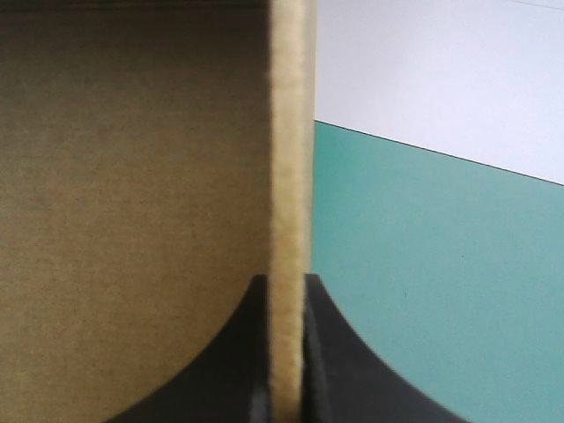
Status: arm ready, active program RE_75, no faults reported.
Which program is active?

RE_75

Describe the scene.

A tan or brown surface with a pale vertical edge fills the left side of the view, very close to the camera. To the right are a flat teal-green area and a pale whitish area, divided by a slanted line. Dark shapes spread out from the bottom centre on both sides of the pale edge.

Which one is closer up, the spot at x=500, y=274 or the spot at x=481, y=152?

the spot at x=500, y=274

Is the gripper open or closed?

I can't tell from this view whether the gripper is open or closed.

Tell me the distance between the camera and the point near x=133, y=176.

approximately 18.7 centimetres

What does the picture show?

It shows a close-up of a brown surface with a pale vertical edge, in front of a teal-green and whitish background.

